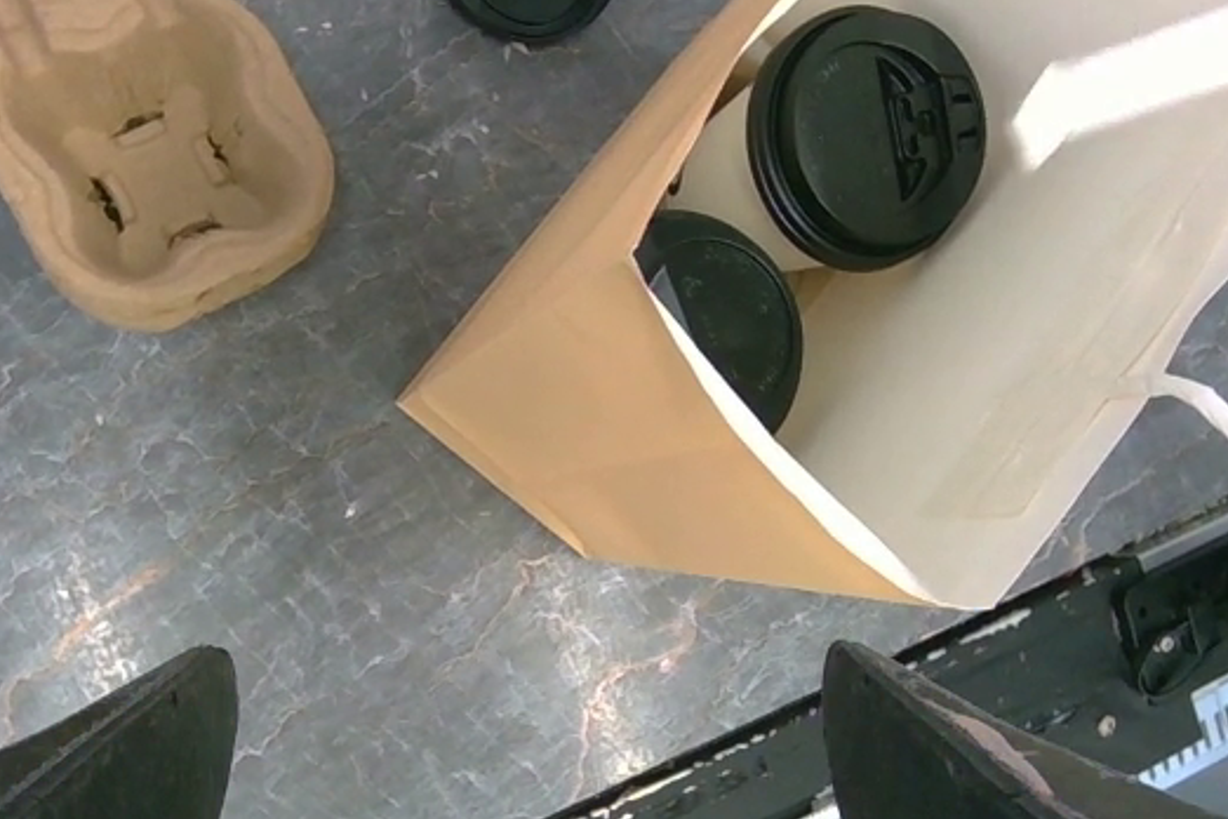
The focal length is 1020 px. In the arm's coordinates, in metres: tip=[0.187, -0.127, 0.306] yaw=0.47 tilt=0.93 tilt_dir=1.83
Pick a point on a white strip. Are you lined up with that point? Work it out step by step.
White strip: pixel (1092, 83)
Where the gripper would land if lowered straight down: (346, 599)
Error right in the image ≈ 0.226 m
Error up in the image ≈ 0.170 m
Image right, in the arm's axes = (cos(yaw), sin(yaw)) = (cos(0.47), sin(0.47)) = (0.892, 0.453)
Image up, in the arm's axes = (-sin(yaw), cos(yaw)) = (-0.453, 0.892)
Move = error right × image right + error up × image up = 0.226 × (0.892, 0.453) + 0.170 × (-0.453, 0.892) = (0.125, 0.254) m
Goal = tip + move = (0.187, -0.127) + (0.125, 0.254) = (0.312, 0.127) m
Length of the move = √(0.125² + 0.254²) = 0.283 m
Lined up (within 0.02 m)? 0.283 ≥ 0.02, so no
